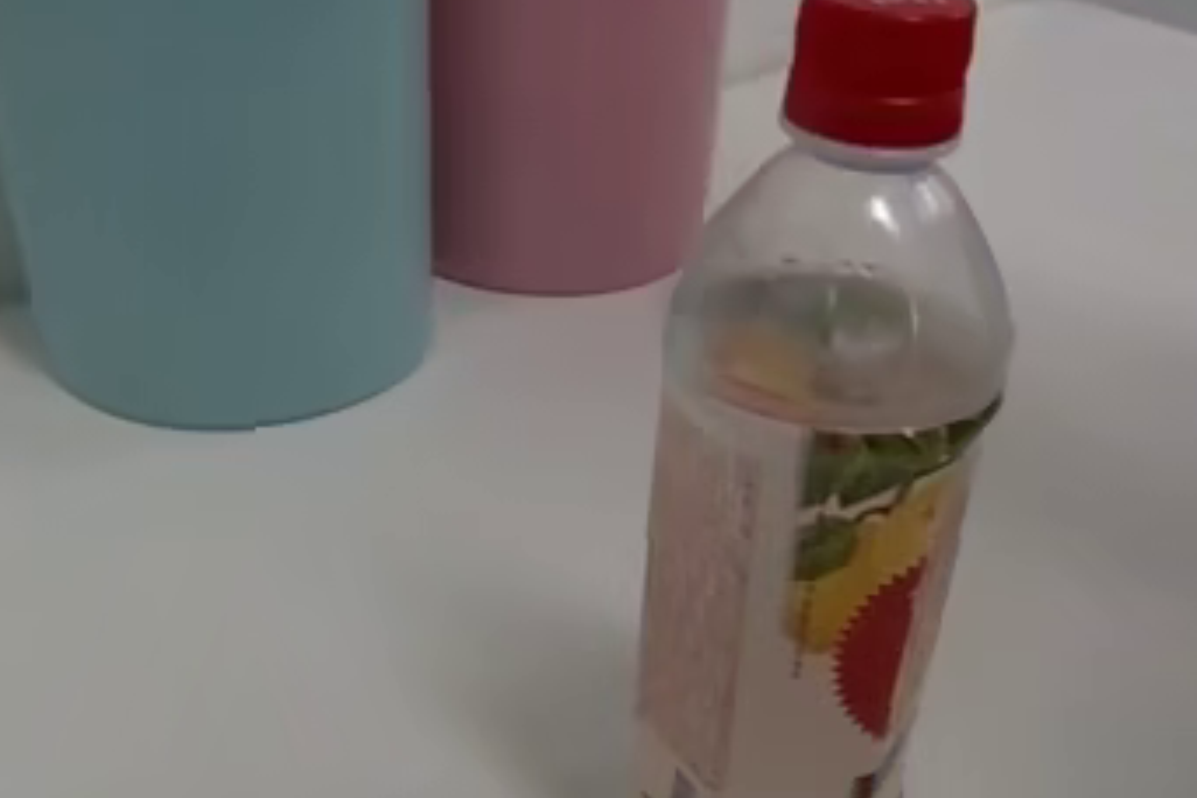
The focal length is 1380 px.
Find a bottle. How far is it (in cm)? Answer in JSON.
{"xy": [831, 372], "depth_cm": 24.3}
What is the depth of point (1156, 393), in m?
0.554
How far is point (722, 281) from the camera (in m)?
0.250
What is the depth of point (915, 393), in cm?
24.5
